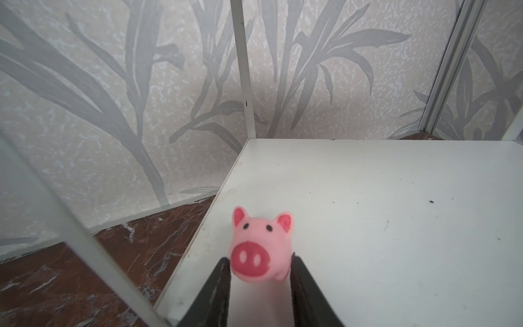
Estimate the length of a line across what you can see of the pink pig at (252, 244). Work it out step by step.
Actual span ~ 2.9 cm
Opposite edges: (231, 243), (291, 248)
Apparent span = sqrt((291 - 231)**2 + (248 - 243)**2) = 60 px
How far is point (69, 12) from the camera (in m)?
0.257
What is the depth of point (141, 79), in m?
0.319
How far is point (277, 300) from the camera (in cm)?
9.6
